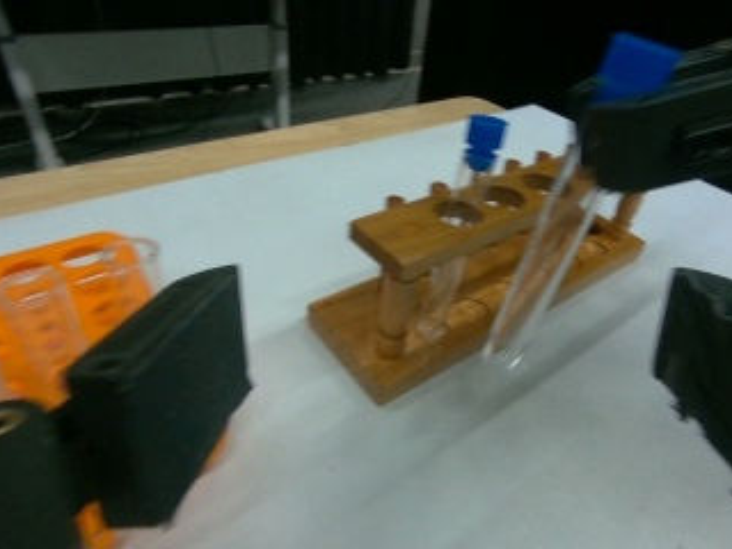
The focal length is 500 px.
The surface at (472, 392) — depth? About 0.247 metres from the camera.
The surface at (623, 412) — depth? About 0.241 metres from the camera.
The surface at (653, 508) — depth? About 0.202 metres from the camera.
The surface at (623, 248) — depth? About 0.335 metres from the camera.
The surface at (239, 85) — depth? About 2.183 metres from the camera.
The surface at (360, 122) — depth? About 0.558 metres from the camera.
